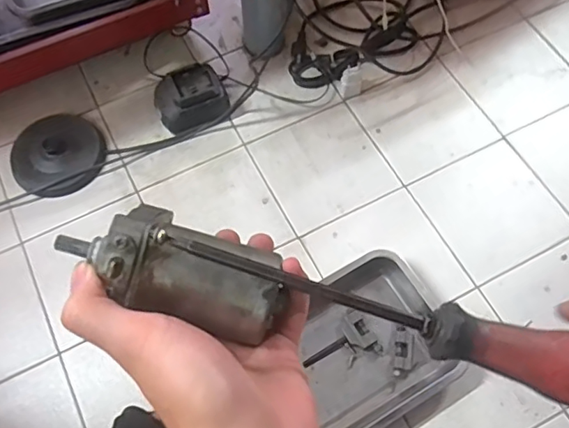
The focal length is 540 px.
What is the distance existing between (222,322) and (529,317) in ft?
2.152

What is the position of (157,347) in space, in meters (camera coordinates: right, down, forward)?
(-0.053, 0.056, 0.222)

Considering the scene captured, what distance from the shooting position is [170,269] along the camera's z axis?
10.38 inches

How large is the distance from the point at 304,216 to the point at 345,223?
0.067 meters

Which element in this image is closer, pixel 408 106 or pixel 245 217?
pixel 245 217

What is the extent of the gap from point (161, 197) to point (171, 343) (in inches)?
27.02

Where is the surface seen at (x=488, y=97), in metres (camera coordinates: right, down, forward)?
(0.357, -0.203, 0.959)

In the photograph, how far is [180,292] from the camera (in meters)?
0.264

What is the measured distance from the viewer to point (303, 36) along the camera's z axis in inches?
38.98

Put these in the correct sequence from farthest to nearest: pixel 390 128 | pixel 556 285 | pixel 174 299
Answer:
pixel 390 128
pixel 556 285
pixel 174 299

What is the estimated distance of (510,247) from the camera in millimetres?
841

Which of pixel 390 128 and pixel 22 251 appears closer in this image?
pixel 22 251

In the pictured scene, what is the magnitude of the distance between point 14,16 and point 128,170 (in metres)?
0.330

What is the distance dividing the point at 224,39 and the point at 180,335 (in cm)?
88.5

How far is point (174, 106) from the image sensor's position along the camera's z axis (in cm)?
89.3

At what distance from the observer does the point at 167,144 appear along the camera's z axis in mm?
927

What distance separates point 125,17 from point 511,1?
720 millimetres

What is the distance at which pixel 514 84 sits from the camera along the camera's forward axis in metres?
0.969

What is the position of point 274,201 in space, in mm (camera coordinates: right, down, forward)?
(-17, -20, 878)

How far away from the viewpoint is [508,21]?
1.022 m

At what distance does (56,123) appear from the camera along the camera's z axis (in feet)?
2.999

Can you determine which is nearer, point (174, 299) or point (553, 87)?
point (174, 299)

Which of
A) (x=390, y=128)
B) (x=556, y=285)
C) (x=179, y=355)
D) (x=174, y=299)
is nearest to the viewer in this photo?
(x=179, y=355)
